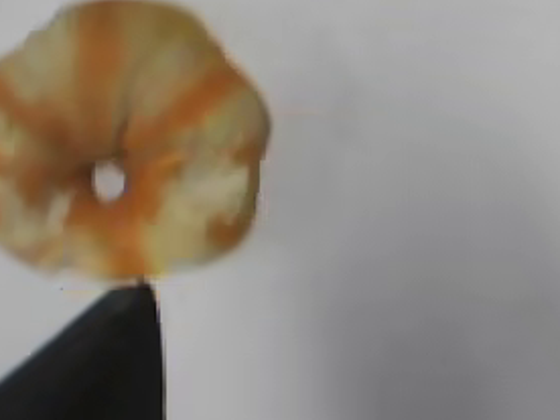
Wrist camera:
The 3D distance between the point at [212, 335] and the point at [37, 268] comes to 6.4 centimeters.
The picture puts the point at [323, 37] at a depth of 36.3 centimeters.
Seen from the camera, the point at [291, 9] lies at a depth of 36.3 centimeters.
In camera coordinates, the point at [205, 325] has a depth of 36.2 centimeters.
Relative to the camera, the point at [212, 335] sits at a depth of 36.2 centimeters.
